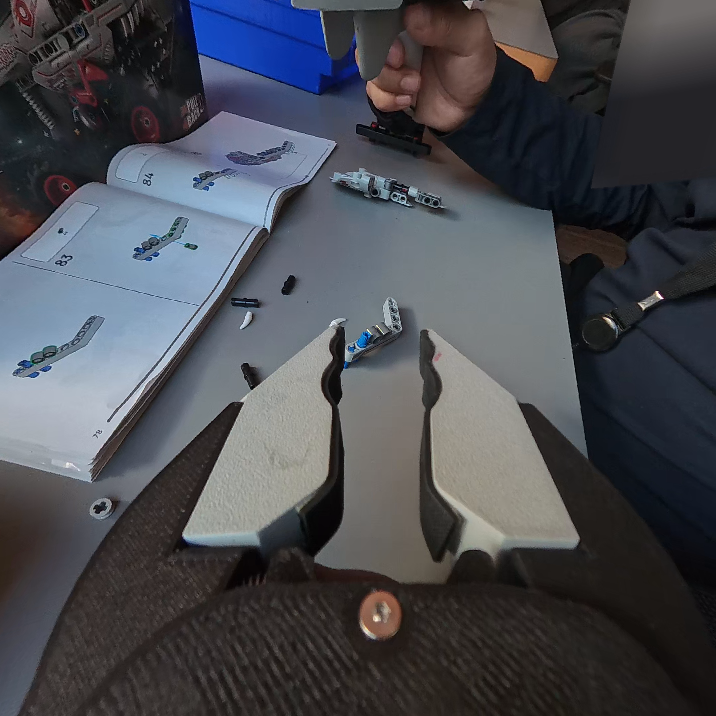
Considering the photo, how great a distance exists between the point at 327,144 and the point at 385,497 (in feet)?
1.22

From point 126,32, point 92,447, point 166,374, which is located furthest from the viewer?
point 126,32

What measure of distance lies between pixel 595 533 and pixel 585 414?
28.7cm

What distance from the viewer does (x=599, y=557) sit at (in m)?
0.06

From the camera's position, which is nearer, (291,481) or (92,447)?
(291,481)

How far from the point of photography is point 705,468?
0.23m

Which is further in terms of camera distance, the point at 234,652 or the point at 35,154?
the point at 35,154

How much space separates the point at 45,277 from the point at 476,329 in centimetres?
26.9

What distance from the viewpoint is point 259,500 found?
0.07 m

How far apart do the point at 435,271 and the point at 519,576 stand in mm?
256

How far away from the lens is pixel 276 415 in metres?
0.09

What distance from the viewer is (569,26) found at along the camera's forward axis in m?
0.98

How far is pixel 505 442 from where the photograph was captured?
7.9cm

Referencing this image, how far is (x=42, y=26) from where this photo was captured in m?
0.22

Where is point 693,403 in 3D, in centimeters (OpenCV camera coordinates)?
(23.4, 3.2, 23.2)

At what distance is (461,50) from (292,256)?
0.635ft

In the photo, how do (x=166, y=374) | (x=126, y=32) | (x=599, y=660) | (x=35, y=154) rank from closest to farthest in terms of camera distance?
(x=599, y=660) → (x=166, y=374) → (x=35, y=154) → (x=126, y=32)

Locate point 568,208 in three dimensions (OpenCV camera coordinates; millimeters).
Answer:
(228, -160, 376)

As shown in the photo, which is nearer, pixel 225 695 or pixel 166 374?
pixel 225 695

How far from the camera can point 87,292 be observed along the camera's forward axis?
0.722 feet

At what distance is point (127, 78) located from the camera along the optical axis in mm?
280

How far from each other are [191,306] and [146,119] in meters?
0.20

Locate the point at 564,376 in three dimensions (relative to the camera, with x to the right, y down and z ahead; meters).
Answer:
(0.142, 0.013, 0.235)
